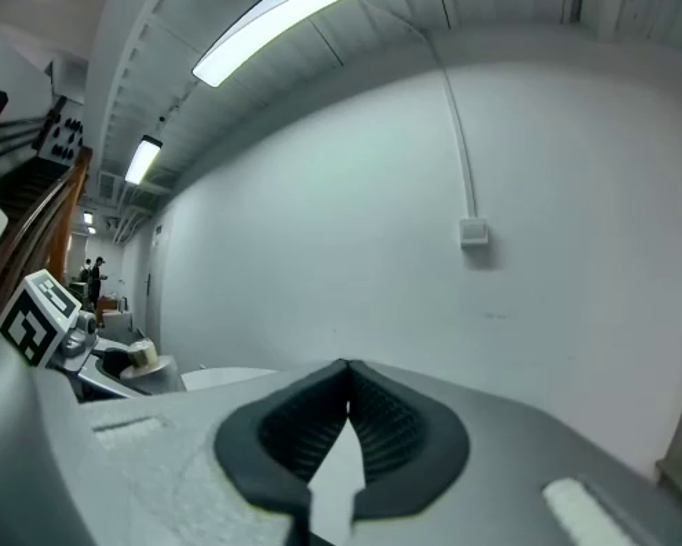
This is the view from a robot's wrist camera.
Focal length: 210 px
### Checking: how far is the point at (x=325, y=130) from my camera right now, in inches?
about 39.9 inches

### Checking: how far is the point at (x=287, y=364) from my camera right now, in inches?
about 38.4 inches

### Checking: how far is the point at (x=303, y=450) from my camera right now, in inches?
about 3.1 inches

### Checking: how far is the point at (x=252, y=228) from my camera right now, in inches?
about 48.3 inches

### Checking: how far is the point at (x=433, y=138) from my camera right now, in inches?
about 27.9 inches

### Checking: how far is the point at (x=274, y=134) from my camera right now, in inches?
about 49.7 inches

